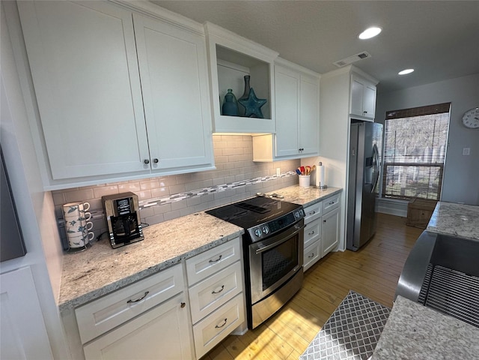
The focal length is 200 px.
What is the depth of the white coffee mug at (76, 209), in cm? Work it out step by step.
Opposite edges: (62, 211), (89, 208)
True size: about 16.4 cm
Size in the image = sqrt((89 - 62)^2 + (211 - 208)^2) = 27 px
Distance = focal length * true size / size in the image = 200 * 16.4 / 27 = 121.5 cm
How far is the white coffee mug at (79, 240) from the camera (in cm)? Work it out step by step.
Opposite edges: (68, 242), (88, 240)
True size: about 13.0 cm
Size in the image = sqrt((88 - 68)^2 + (242 - 240)^2) = 20 px
Distance = focal length * true size / size in the image = 200 * 13.0 / 20 = 130.0 cm
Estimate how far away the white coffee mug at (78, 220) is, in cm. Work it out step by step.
Opposite edges: (64, 219), (91, 218)
True size: about 16.6 cm
Size in the image = sqrt((91 - 64)^2 + (219 - 218)^2) = 27 px
Distance = focal length * true size / size in the image = 200 * 16.6 / 27 = 123.0 cm
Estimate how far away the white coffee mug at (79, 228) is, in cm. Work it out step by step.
Opposite edges: (65, 228), (93, 225)
True size: about 16.9 cm
Size in the image = sqrt((93 - 65)^2 + (228 - 225)^2) = 28 px
Distance = focal length * true size / size in the image = 200 * 16.9 / 28 = 120.7 cm
